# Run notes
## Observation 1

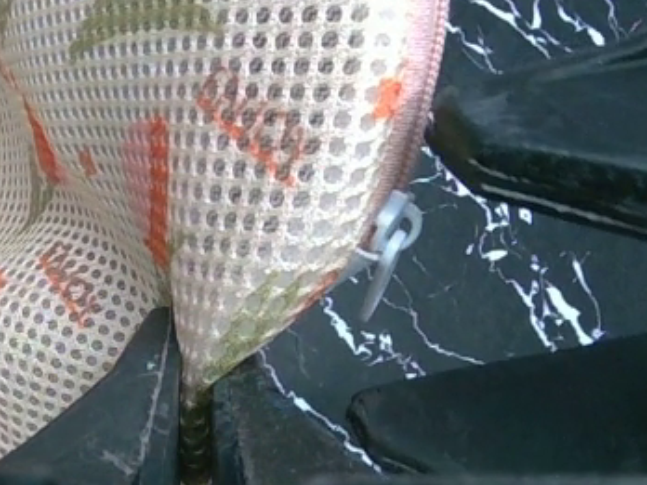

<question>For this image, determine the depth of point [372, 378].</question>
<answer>It's roughly 36.2 cm from the lens.</answer>
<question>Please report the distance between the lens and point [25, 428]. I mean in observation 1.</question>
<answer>Point [25, 428] sits about 13.5 cm away.</answer>
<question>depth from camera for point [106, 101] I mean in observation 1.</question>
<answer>It's roughly 12.3 cm from the lens.</answer>
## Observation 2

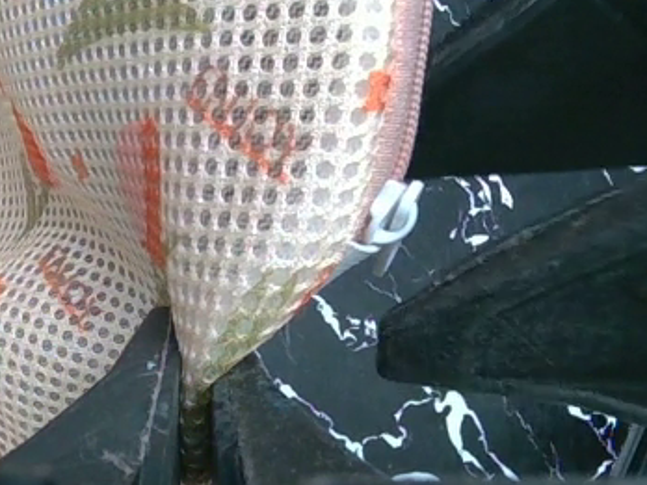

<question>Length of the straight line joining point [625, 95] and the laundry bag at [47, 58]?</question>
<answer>The distance is about 9.9 cm.</answer>
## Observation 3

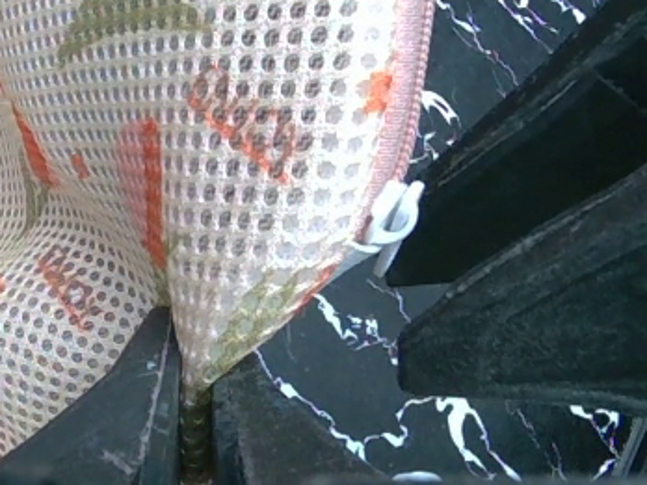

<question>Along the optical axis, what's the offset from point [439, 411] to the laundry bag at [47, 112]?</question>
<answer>Approximately -24.2 cm.</answer>
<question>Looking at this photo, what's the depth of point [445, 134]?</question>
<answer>Point [445, 134] sits about 41.4 cm away.</answer>
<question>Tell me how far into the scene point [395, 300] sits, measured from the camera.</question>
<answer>It's about 37.3 cm away.</answer>
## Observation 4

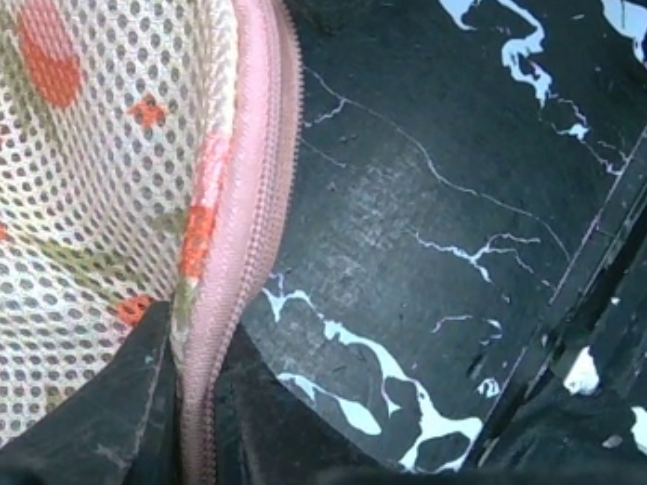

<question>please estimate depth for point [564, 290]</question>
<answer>Depth: 27.1 cm.</answer>
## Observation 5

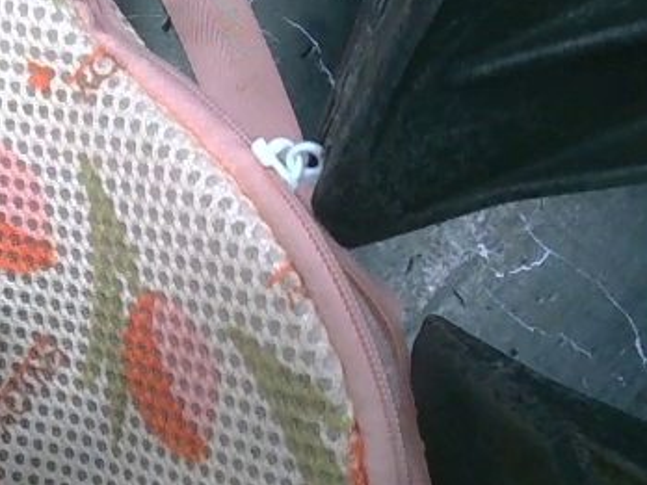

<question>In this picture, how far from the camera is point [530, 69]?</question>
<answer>Roughly 10.8 cm.</answer>
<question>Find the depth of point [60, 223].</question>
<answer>Roughly 13.9 cm from the viewpoint.</answer>
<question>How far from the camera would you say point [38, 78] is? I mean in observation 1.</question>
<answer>It's about 13.5 cm away.</answer>
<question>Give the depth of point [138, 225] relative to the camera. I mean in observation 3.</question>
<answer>The camera is 12.4 cm from point [138, 225].</answer>
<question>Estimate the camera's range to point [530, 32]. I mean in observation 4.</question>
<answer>It's about 27.8 cm away.</answer>
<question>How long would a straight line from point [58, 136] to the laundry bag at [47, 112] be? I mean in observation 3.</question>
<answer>About 0.5 cm.</answer>
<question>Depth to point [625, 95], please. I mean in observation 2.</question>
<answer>Roughly 14.5 cm from the viewpoint.</answer>
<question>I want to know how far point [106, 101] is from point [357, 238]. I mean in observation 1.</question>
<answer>My estimate is 4.6 cm.</answer>
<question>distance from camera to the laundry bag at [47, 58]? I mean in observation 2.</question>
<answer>Depth: 13.1 cm.</answer>
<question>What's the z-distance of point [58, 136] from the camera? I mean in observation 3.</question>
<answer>The depth is 13.4 cm.</answer>
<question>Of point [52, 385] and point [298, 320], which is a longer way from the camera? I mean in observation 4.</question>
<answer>Point [298, 320], I'd say.</answer>
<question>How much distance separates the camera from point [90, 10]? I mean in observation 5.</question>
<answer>I'd estimate 13.9 cm.</answer>
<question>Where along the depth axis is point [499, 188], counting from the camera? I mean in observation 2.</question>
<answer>Point [499, 188] sits about 42.7 cm away.</answer>
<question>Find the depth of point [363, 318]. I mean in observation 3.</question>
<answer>Roughly 36.1 cm from the viewpoint.</answer>
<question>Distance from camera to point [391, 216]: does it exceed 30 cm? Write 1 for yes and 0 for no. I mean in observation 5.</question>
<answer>0</answer>
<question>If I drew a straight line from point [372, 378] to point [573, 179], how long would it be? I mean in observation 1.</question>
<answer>They're about 27.1 cm apart.</answer>
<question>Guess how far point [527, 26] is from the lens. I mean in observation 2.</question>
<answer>13.6 cm from the camera.</answer>
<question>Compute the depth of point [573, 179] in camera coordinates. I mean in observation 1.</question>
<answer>9.9 cm or so.</answer>
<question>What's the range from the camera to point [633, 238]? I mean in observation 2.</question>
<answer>Approximately 9.8 cm.</answer>
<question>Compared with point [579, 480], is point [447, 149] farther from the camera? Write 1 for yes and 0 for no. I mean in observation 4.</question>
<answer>1</answer>
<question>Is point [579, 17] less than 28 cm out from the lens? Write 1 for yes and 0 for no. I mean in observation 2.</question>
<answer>1</answer>
